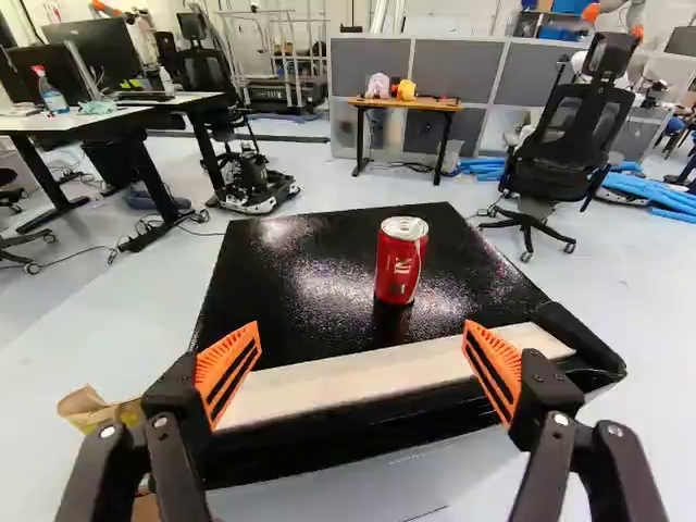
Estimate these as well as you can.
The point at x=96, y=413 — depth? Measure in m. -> The camera is 0.707 m from the point at x=96, y=413.
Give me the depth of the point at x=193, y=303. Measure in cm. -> I'd estimate 141.1 cm.
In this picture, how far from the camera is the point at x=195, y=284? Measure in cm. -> Somewhere near 152.7 cm.
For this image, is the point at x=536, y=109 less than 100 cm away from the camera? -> No.
